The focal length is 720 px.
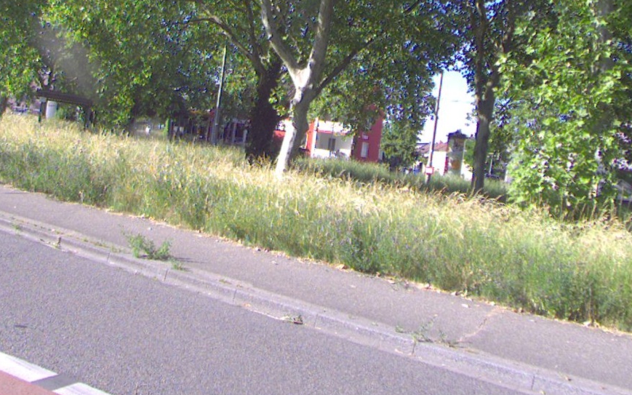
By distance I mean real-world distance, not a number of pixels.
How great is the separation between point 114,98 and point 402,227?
26.1 meters

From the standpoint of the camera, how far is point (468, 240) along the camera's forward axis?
9.21m

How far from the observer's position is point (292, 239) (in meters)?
10.3

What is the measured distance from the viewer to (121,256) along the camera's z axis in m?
8.50

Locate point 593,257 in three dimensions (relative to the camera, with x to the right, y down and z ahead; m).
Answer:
(3.00, 0.62, 8.33)

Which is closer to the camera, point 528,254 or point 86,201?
point 528,254

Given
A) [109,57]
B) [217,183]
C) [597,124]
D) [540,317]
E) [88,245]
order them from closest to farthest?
[540,317] → [88,245] → [217,183] → [597,124] → [109,57]

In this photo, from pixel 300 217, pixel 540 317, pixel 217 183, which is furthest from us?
pixel 217 183

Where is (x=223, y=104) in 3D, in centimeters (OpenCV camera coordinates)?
(-744, -715, 5656)

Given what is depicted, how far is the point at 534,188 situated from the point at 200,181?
6.27 m

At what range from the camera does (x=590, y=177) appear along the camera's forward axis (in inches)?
537

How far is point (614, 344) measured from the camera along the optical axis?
7.49m

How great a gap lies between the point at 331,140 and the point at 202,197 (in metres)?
57.3

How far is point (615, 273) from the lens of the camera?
8610mm

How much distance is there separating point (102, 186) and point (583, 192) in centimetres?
891

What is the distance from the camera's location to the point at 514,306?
27.7 feet

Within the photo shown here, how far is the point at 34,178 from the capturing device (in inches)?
517

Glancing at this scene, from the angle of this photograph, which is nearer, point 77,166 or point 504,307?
point 504,307

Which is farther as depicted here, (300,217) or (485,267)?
(300,217)

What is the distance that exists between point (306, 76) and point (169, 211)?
36.5 ft

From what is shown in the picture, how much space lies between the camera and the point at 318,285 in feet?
27.3

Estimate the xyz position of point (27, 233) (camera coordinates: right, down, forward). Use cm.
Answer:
(-398, 49, 957)

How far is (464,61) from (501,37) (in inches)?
191
